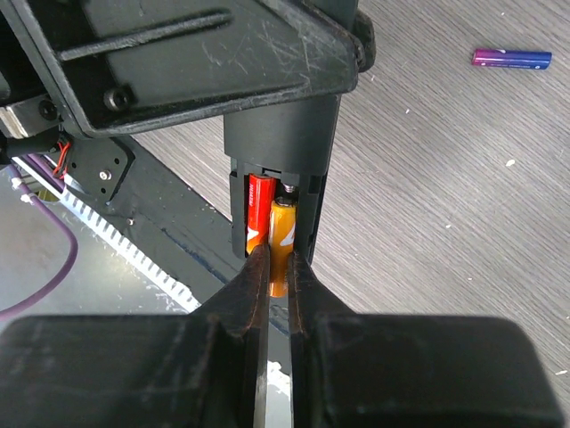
How far is the surface at x=391, y=83 from where the picture was taken?
=> 247 mm
Work out how far the surface at x=539, y=76 is from the camera's viewpoint.
=> 220 mm
is the surface at x=540, y=245 behind the surface at x=322, y=111 depth-wise
=> yes
